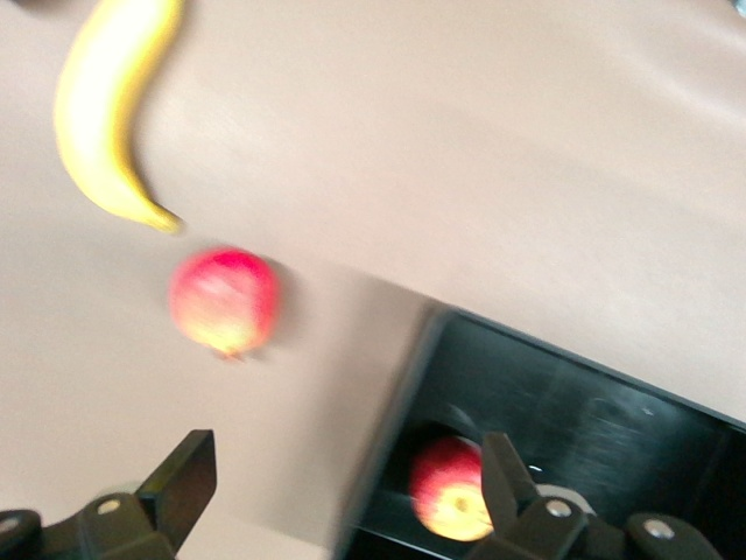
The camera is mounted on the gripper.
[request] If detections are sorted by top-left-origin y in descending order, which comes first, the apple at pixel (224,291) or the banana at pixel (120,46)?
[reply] The apple
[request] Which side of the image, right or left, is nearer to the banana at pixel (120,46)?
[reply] Left
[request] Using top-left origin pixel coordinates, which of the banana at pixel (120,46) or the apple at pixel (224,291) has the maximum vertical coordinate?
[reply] The apple
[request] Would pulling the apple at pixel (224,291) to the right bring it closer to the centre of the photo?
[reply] Yes
